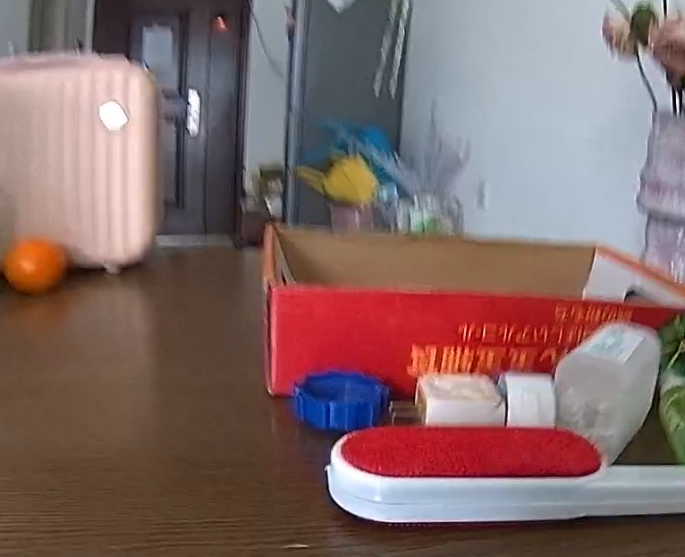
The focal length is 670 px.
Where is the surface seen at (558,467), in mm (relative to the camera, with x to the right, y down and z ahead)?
(98, 83, 281)

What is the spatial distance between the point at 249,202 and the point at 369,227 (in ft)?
7.383

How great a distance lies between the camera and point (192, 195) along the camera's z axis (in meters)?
4.962

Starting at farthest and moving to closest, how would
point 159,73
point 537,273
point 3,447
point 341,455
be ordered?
1. point 159,73
2. point 537,273
3. point 3,447
4. point 341,455

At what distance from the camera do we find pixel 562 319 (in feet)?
1.361

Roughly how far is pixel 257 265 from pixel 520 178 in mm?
1367

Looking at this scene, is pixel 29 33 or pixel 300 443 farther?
pixel 29 33

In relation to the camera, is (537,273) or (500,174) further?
(500,174)

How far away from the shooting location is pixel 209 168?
494.1 centimetres

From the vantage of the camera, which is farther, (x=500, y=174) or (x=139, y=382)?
(x=500, y=174)

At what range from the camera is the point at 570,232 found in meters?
1.635

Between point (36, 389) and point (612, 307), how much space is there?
38.4 centimetres

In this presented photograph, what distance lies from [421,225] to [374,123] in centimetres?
124.4

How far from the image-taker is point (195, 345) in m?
0.496

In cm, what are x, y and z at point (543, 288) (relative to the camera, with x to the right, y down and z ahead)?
(19.9, 0.6, 64.8)

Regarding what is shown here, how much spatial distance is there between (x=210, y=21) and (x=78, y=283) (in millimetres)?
4522

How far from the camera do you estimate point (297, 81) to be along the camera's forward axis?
325.1 cm

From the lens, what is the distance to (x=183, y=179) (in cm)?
493.0

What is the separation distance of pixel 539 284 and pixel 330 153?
2602 millimetres

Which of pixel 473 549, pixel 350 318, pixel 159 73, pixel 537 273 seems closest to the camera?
pixel 473 549

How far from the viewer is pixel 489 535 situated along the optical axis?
0.271 m

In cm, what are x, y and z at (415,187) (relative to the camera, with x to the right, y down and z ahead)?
(28.9, -37.0, 267.6)

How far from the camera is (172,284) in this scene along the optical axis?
67.8 centimetres
